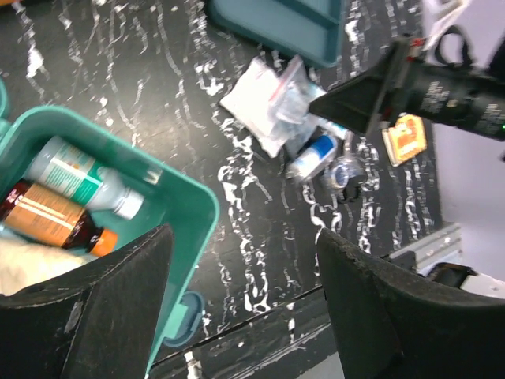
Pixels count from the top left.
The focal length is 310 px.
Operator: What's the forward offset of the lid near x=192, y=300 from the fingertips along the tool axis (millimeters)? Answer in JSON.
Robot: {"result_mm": 61}
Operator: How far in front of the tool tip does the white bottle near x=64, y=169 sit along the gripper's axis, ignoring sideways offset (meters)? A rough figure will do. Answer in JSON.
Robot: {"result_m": 0.11}
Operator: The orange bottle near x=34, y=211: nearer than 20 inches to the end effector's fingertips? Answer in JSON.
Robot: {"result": true}
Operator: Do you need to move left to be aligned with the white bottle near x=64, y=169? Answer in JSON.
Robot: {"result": true}
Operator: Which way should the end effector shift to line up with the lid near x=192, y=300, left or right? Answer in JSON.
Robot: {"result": "left"}
